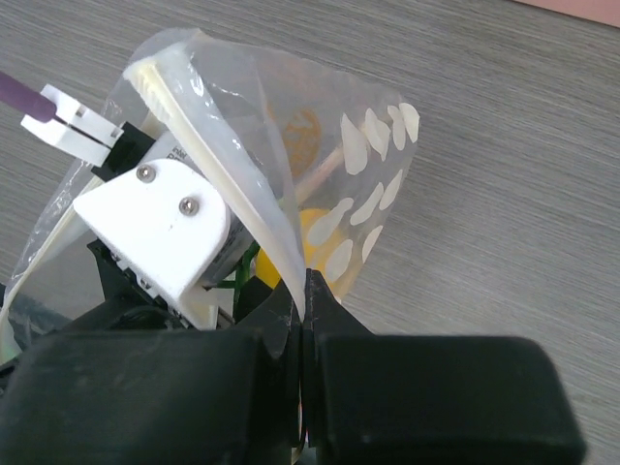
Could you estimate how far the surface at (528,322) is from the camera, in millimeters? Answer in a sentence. The z-distance from the camera to the surface at (528,322) is 315 millimeters.
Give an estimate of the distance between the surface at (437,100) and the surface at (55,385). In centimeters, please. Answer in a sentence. In the real scene, the surface at (437,100) and the surface at (55,385) are separated by 33.4 centimeters, point to point.
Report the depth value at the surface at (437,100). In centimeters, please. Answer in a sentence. In camera coordinates, the surface at (437,100) has a depth of 31.5 centimeters.
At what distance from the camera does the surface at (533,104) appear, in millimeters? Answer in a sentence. The camera is separated from the surface at (533,104) by 302 millimeters.
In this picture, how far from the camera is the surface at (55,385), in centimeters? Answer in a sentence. The surface at (55,385) is at a depth of 3.2 centimeters.
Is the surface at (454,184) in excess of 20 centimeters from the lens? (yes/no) Yes
